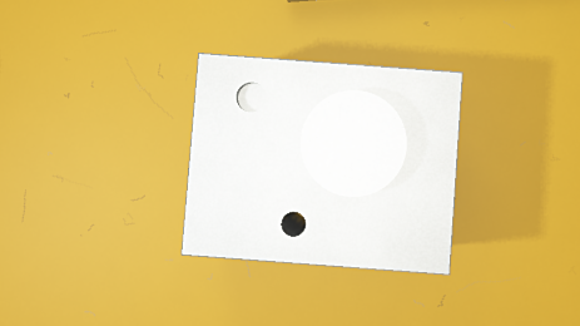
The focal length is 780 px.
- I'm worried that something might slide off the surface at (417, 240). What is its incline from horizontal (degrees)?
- 0°
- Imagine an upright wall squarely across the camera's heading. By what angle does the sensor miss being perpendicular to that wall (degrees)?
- 4°
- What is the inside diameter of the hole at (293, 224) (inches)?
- 0.3 inches
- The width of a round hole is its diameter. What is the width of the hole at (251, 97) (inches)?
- 0.4 inches
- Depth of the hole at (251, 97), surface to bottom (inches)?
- 0.2 inches
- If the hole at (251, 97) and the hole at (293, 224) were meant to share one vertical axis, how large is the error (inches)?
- 1.6 inches
